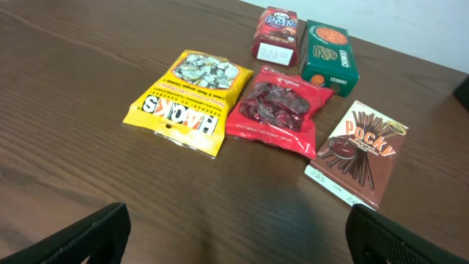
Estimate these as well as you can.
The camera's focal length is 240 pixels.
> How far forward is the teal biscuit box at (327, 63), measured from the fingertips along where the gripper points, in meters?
0.290 m from the fingertips.
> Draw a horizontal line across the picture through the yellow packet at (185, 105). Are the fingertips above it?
No.
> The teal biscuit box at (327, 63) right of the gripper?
Yes
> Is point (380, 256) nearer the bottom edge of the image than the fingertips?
Yes.
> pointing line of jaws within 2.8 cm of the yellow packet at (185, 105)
No
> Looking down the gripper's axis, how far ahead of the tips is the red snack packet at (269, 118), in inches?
7.2 in ahead.
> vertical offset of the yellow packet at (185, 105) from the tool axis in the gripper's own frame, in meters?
It's 0.021 m down.
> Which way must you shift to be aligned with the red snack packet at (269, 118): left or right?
Right, judging by the image.
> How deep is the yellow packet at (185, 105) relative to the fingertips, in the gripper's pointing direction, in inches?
7.4 in in the pointing direction.
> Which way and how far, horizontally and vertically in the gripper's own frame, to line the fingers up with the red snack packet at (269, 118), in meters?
You'd move 0.038 m right and 0.034 m down.
